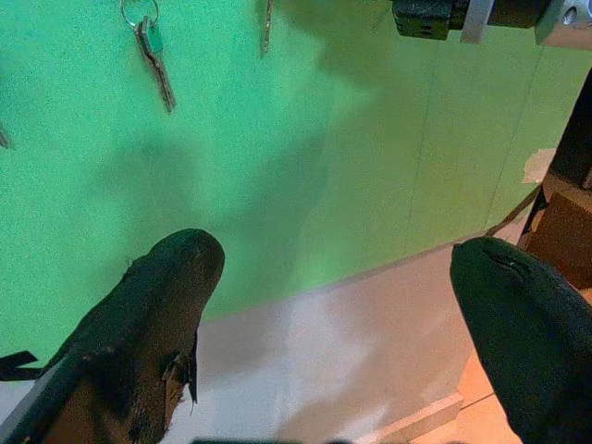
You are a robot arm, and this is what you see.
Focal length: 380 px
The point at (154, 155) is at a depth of 26 centimetres.
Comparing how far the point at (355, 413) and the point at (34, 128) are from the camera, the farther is the point at (355, 413).
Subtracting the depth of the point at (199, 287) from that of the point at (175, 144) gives 18 centimetres.
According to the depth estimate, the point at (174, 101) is 24 centimetres from the camera.
